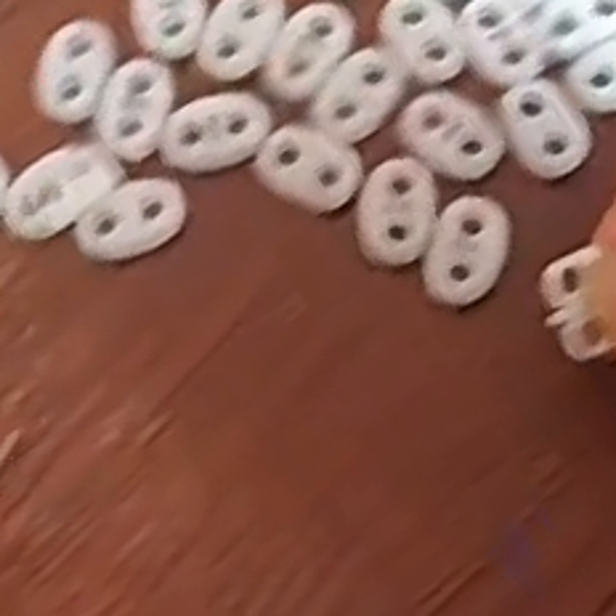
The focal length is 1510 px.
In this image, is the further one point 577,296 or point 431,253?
point 431,253

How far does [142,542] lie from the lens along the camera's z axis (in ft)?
1.057

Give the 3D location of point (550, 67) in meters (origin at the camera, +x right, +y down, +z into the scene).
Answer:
(0.053, -0.052, 0.324)

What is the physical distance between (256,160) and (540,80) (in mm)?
64

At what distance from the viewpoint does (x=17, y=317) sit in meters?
0.333

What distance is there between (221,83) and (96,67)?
0.094ft

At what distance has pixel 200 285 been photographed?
32.9 centimetres

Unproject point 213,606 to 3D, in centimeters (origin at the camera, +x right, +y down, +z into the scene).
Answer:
(-1.9, 6.0, 31.8)

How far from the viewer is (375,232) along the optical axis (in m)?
0.321

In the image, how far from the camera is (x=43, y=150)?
337 millimetres

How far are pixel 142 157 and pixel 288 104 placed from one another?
3.4 centimetres

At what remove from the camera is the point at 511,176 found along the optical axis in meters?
0.320

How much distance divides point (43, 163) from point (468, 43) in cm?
9.6

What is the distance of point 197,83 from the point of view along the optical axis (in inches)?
13.13

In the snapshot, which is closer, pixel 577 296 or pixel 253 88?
pixel 577 296

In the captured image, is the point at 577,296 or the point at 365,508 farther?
the point at 365,508

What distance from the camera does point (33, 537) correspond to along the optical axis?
12.74 inches

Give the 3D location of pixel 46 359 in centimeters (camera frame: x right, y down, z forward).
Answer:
(-5.5, 1.1, 33.1)

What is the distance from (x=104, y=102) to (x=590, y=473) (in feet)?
0.433

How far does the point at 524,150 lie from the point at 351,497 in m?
0.081

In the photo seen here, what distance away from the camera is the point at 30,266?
0.334 meters
